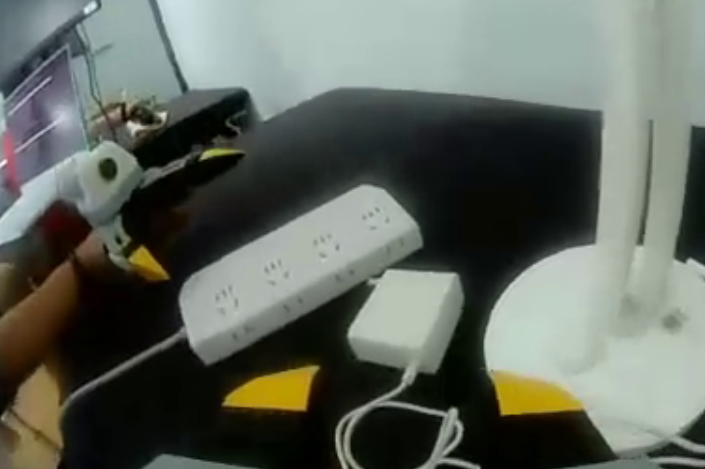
A gripper closing on the plug block needs an opening of about 0.06 meters.
Of the power strip and the plug block, the one sitting further away is the power strip.
As the crow flies, the power strip at (x=299, y=271) to the plug block at (x=405, y=317) is 0.10 meters.
